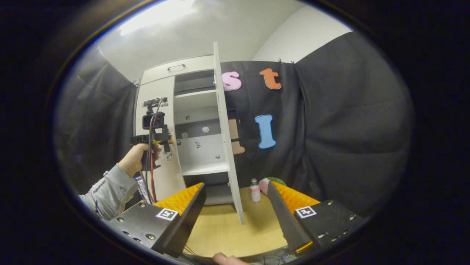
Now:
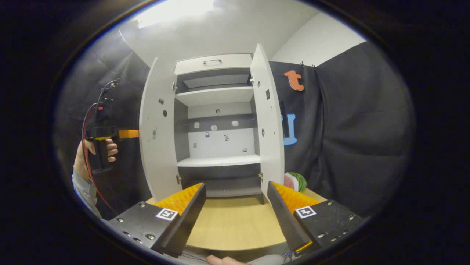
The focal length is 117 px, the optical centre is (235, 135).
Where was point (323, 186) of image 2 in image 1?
[311, 188]
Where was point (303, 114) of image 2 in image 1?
[281, 114]
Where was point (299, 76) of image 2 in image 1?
[275, 74]
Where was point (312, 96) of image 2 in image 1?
[291, 95]
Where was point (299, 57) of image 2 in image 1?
[278, 55]
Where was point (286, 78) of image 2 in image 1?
[261, 77]
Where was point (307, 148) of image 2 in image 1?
[288, 150]
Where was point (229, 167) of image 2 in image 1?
[204, 174]
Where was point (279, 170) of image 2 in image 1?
[234, 183]
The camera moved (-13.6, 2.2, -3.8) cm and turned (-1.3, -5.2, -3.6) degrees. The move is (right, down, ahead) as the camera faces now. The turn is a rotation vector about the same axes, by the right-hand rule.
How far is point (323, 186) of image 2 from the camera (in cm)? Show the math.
Same point in image 1: (311, 188)
Lens distortion: too large to triangulate
Depth ≈ 93.3 cm
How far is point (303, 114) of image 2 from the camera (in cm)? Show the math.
Same point in image 1: (281, 114)
Lens distortion: too large to triangulate
Depth ≈ 98.4 cm
